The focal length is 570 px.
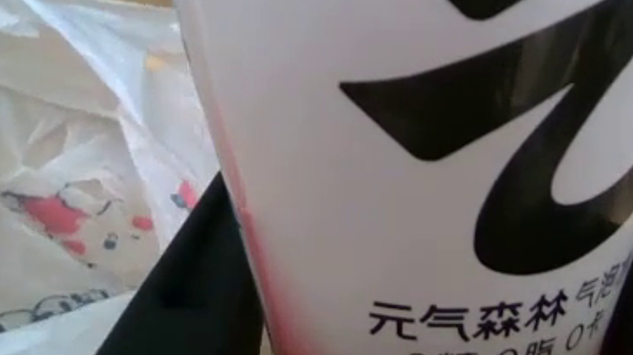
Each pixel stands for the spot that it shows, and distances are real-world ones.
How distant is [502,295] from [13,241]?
1.136 feet

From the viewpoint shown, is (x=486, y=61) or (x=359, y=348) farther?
(x=359, y=348)

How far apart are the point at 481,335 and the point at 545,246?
15mm

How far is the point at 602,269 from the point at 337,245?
0.034m

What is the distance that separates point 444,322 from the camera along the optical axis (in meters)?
0.068

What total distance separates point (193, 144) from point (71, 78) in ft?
0.453

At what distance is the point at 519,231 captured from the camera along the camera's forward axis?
6.1cm

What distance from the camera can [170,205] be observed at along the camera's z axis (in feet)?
1.198

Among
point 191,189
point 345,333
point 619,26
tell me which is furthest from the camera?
point 191,189

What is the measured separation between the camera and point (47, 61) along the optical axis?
1.272 feet

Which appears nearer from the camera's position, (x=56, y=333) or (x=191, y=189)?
(x=56, y=333)

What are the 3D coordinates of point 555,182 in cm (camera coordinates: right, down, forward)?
(2.5, 0.1, 5.8)

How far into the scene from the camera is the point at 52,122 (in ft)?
1.478

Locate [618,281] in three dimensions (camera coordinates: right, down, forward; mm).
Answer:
(41, 14, 73)

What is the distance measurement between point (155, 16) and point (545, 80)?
33.5 centimetres

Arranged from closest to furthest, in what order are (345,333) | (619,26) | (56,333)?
(619,26)
(345,333)
(56,333)

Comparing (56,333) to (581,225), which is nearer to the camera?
(581,225)

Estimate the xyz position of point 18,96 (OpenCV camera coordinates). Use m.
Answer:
(-0.214, -0.060, 0.435)

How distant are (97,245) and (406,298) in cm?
35.2

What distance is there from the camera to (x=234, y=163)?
6.7 cm

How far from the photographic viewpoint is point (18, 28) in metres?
0.359

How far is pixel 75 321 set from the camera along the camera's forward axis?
0.787ft

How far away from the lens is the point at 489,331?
2.72 inches
